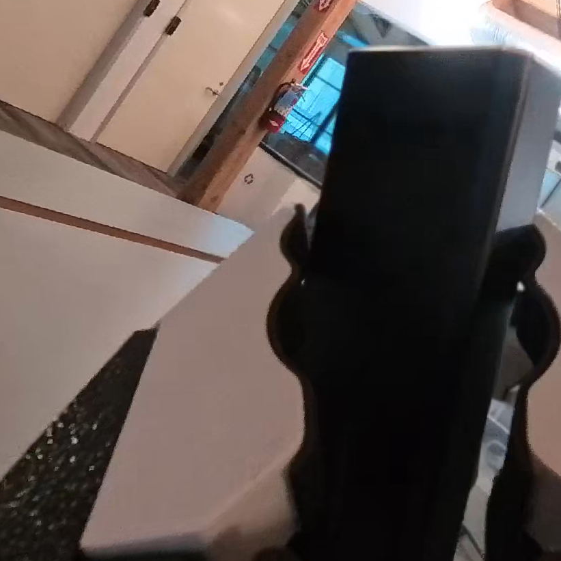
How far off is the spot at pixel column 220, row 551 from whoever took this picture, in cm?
I'd estimate 6.8cm.
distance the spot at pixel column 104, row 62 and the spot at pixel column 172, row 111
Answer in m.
Roughly 0.781m.
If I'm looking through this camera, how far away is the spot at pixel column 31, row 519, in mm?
It's roughly 73mm from the lens.
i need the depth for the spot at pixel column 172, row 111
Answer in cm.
It's about 513.2cm away.
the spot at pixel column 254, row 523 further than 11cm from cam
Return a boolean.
False
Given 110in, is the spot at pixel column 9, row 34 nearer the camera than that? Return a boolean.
False
